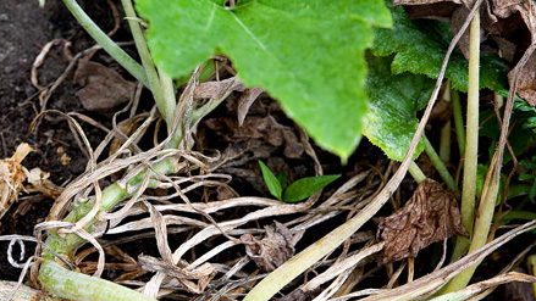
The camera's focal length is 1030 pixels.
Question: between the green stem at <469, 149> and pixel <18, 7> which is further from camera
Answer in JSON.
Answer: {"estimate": "pixel <18, 7>"}

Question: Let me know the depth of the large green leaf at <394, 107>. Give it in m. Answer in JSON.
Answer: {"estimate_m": 0.746}

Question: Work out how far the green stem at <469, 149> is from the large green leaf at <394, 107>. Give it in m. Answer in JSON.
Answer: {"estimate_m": 0.061}

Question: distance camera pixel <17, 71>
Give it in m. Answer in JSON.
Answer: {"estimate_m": 0.845}

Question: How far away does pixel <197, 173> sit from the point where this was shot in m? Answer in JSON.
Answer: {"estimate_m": 0.800}

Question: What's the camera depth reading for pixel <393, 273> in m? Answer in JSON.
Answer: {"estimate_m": 0.786}

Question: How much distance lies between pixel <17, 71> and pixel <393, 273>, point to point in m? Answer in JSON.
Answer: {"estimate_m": 0.347}

